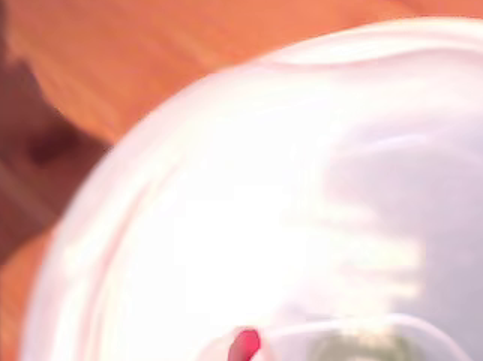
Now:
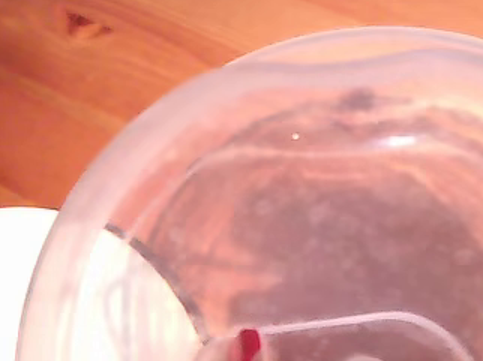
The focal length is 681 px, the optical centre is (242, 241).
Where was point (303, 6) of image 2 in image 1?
out of view
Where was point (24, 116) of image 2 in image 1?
out of view
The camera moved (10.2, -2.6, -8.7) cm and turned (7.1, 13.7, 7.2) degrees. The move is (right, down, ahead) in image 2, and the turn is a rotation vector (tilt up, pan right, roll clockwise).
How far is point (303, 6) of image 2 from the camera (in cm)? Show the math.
Same point in image 1: out of view, so can't triangulate
Depth ~ 31.5 cm
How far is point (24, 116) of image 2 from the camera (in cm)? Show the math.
Same point in image 1: out of view, so can't triangulate
Depth ~ 34.2 cm
